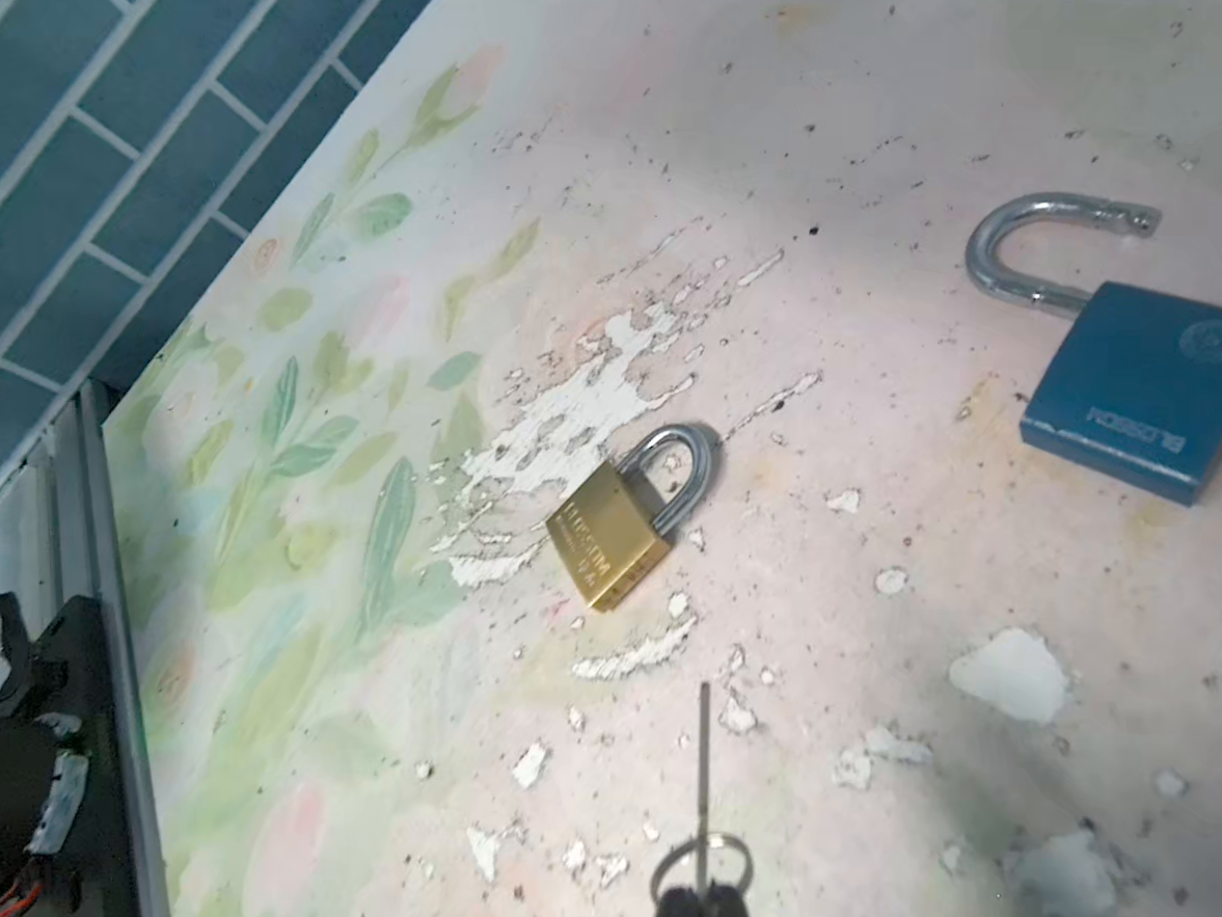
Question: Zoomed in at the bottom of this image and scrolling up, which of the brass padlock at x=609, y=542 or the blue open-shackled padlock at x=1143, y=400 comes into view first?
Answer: the brass padlock

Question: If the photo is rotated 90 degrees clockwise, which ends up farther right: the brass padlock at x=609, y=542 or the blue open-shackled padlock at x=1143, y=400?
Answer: the blue open-shackled padlock

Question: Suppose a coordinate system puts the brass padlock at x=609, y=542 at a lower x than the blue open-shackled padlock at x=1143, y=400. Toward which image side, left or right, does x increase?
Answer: right

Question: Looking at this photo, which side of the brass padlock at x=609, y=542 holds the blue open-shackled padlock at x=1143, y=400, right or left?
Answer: right

